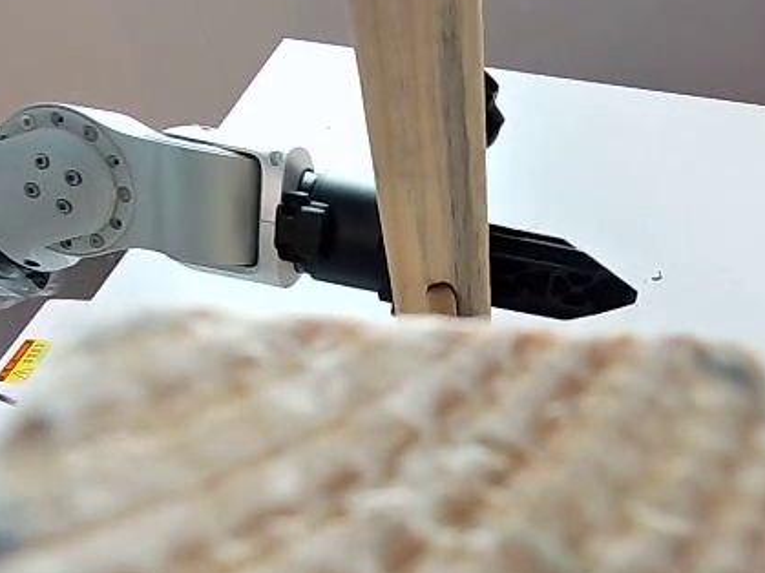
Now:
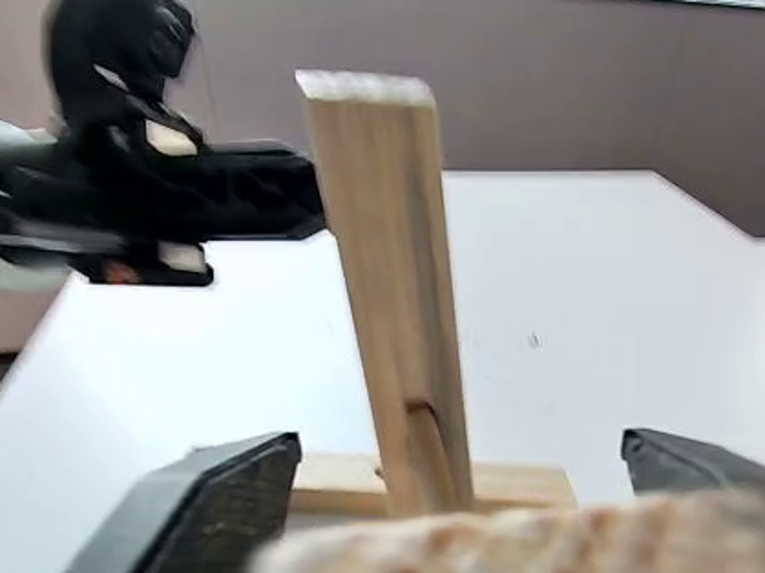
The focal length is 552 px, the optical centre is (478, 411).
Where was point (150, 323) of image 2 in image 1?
hidden
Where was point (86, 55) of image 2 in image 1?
out of view
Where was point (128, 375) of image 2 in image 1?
hidden
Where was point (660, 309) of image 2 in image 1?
out of view
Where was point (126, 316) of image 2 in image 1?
hidden
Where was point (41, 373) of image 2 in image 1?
hidden
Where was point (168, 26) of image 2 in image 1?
out of view
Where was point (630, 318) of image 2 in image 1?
out of view
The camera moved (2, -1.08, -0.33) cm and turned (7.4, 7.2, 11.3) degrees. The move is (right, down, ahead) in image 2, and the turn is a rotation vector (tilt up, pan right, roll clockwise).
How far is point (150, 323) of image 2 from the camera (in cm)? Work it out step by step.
In image 1: hidden, so can't triangulate
Depth ~ 47.3 cm
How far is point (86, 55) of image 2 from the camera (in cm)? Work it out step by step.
In image 1: out of view, so can't triangulate
Depth ~ 17.2 cm
